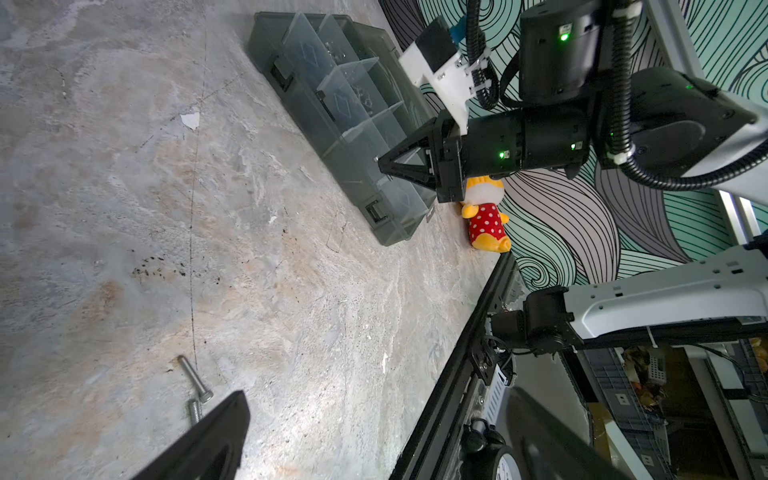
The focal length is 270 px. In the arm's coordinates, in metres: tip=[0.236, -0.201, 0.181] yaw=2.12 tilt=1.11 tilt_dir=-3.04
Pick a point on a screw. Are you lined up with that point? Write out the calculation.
Screw: at (206, 394)
Spot straight below the gripper: (232, 394)
Error right in the image: about -0.020 m
Error up in the image: about 0.000 m
Image right, in the arm's axes = (cos(yaw), sin(yaw)) = (cos(2.12), sin(2.12)) = (-0.522, 0.853)
Image up, in the arm's axes = (-sin(yaw), cos(yaw)) = (-0.853, -0.522)
Move = error right * image right + error up * image up = -0.020 * (-0.522, 0.853) + 0.000 * (-0.853, -0.522) = (0.010, -0.017) m
Goal = tip + move = (0.236, -0.201) + (0.010, -0.017) = (0.246, -0.218) m
Distance to move = sqrt(0.010^2 + (-0.017)^2) = 0.01972 m
Lined up (within 0.02 m)? 0.01972 < 0.02, so yes
